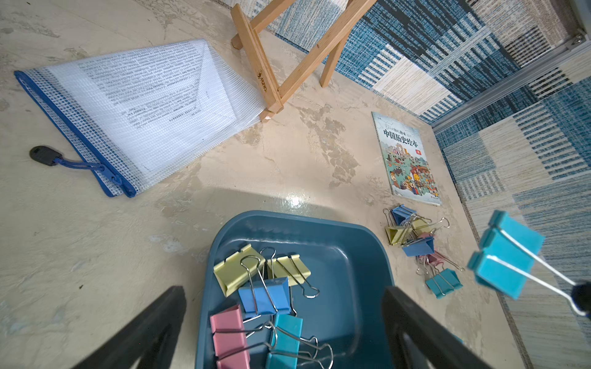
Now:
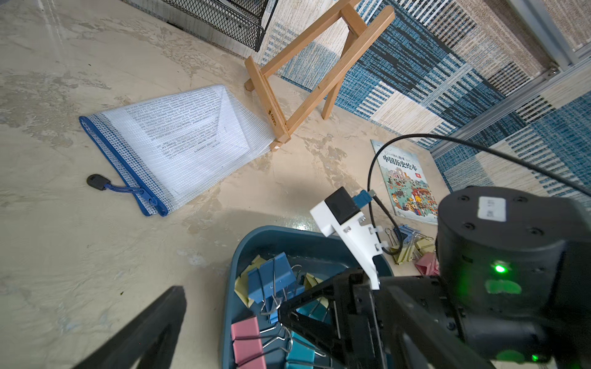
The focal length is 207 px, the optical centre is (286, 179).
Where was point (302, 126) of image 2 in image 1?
[298, 94]
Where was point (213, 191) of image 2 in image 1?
[192, 167]
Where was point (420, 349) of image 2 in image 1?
on the gripper
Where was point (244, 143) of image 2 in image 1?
[230, 112]
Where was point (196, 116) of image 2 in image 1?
[171, 77]
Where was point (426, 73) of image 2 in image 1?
[439, 37]
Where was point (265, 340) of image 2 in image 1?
[248, 332]
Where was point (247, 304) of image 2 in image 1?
[226, 293]
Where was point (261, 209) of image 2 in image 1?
[248, 189]
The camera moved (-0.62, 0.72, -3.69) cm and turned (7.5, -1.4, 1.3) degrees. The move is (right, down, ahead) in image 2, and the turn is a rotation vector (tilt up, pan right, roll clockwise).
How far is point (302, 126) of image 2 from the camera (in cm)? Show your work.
Match in image 1: (298, 94)
Lens distortion: small
With the camera's turn undone = (298, 94) rotated by (-7.5, 1.4, -1.3) degrees = (301, 124)
Disparity in y = 124 - 126 = -2 px, too small to triangulate
Depth by eye ≈ 49.0 cm
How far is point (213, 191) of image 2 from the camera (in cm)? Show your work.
Match in image 1: (192, 167)
Lens distortion: small
With the camera's turn undone = (192, 167) rotated by (-7.5, 1.4, -1.3) degrees = (198, 196)
Disparity in x = 198 - 213 = -15 px
Pixels from centre = 198 - 286 = -88 px
Depth = (focal length * move right - pixels from centre * move ahead) / disparity = (207 * (-0.62) - (-88) * (-3.69)) / (-15) = (-128.34 - 324.72) / (-15) = -453.06 / (-15) = 30.2 cm
